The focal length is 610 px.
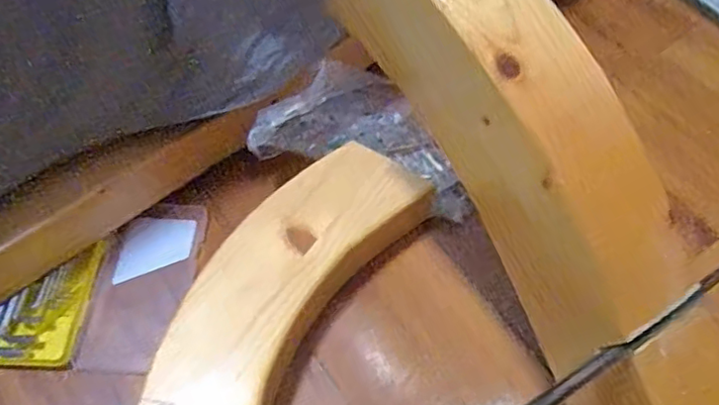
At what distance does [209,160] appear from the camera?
66.3 cm

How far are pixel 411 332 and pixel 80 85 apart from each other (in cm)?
39.3

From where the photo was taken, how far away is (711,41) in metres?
0.869

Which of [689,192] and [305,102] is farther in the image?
[689,192]

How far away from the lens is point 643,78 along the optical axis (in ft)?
3.023

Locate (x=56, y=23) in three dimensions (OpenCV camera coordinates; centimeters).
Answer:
(-24.0, -14.2, 47.9)

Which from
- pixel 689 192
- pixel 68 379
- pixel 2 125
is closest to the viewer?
pixel 2 125

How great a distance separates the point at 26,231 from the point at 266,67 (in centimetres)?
27.8

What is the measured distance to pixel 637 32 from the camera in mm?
917

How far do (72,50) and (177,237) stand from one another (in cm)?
23.5

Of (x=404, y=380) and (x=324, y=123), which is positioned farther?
(x=324, y=123)

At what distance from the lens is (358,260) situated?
0.628m

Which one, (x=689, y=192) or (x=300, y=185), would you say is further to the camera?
(x=689, y=192)

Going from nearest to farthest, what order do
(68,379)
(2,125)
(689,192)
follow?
(2,125)
(68,379)
(689,192)

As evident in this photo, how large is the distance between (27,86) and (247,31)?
19.6 cm

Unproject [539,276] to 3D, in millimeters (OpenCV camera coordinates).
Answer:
(188, 78, 637)

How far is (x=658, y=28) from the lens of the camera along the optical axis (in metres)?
0.903

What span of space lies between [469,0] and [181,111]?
34.6cm

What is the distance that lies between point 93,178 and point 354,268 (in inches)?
10.75

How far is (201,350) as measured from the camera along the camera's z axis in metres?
0.539

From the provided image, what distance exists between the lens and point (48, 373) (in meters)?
0.598

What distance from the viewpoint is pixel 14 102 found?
0.511m

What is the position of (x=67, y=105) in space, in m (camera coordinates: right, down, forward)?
(-0.260, -0.087, 0.541)
